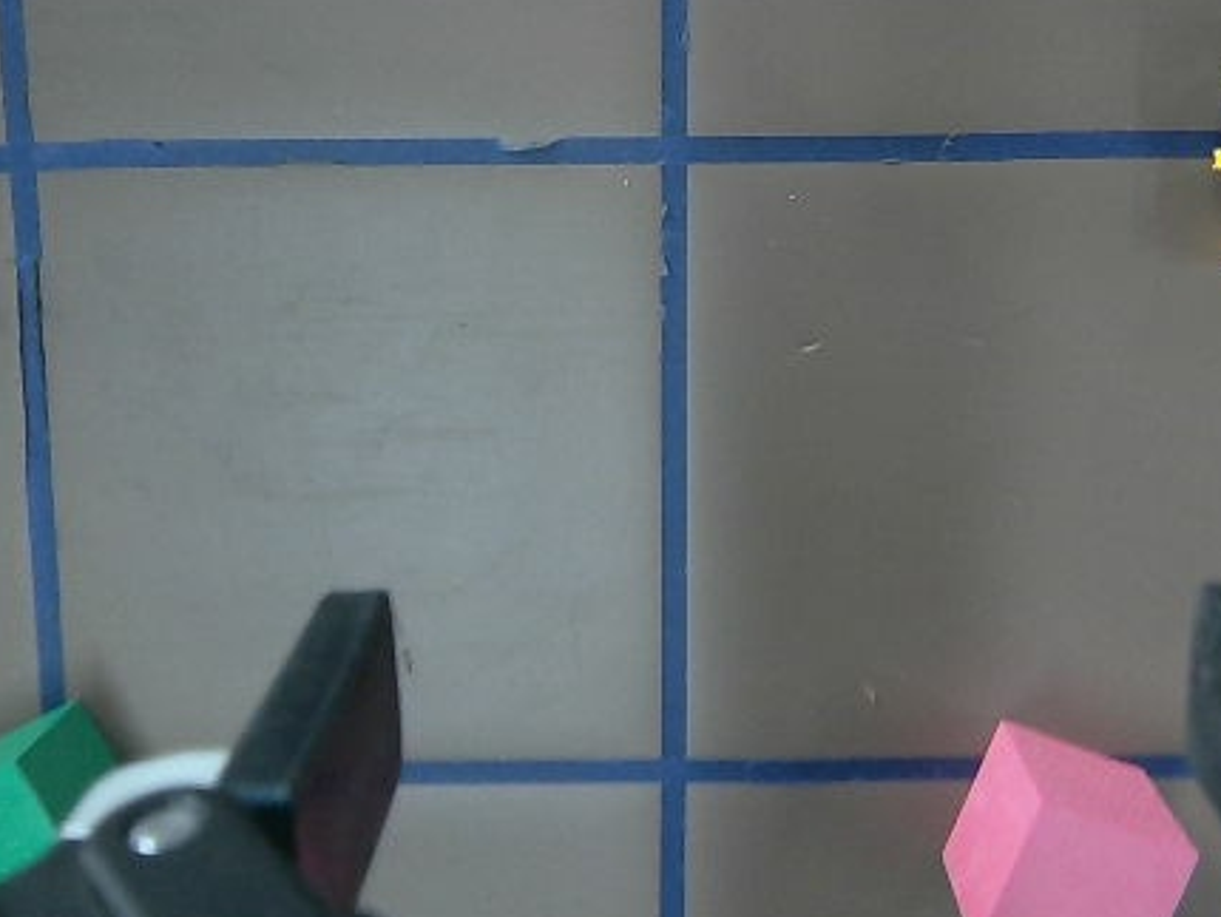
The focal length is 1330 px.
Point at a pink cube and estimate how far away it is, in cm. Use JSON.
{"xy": [1066, 855], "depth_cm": 43.8}
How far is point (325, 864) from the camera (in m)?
0.115
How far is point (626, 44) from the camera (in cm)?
47.5
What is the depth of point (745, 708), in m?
0.506
